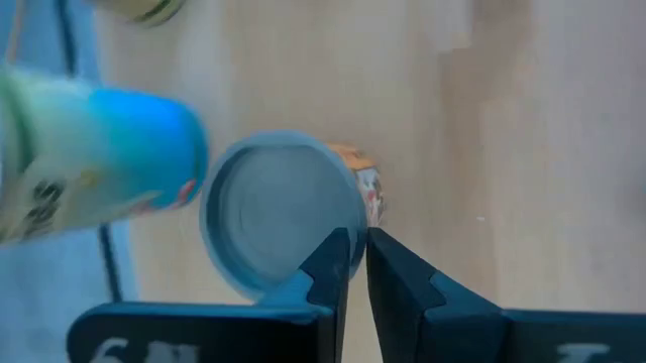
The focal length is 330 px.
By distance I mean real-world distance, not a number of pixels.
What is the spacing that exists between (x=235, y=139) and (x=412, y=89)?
0.097 metres

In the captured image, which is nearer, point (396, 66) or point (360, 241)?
point (360, 241)

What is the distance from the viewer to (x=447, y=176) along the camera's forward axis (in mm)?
293

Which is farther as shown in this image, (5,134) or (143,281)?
(143,281)

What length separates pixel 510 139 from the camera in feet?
0.905

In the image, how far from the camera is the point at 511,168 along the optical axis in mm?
278

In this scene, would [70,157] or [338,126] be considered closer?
[70,157]

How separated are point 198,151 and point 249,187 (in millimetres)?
67

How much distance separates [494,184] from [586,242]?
0.086 meters

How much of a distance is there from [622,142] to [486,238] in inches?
4.96

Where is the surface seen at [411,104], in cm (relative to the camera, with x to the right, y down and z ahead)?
(4.0, -3.8, 15.4)

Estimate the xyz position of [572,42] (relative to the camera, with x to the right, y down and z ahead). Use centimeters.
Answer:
(19.6, -11.3, 25.7)

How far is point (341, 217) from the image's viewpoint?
122 millimetres

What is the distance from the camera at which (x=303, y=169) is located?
126 millimetres

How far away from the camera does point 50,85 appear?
0.395 ft

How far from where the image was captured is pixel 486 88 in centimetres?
27.7

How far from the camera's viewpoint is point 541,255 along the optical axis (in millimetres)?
277
